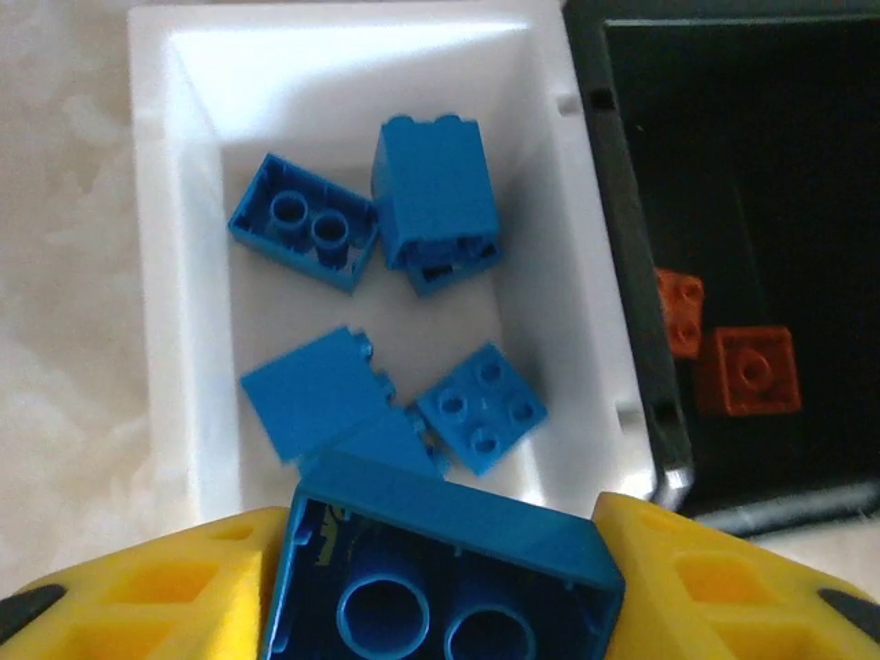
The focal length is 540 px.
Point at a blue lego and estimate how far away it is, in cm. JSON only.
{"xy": [294, 216], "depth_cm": 20.2}
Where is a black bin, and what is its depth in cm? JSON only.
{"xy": [732, 113], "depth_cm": 22.4}
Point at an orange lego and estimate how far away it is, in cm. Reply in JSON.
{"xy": [747, 371], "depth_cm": 21.1}
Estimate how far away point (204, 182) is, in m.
0.159
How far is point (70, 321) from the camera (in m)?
0.199
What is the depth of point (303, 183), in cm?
19.5
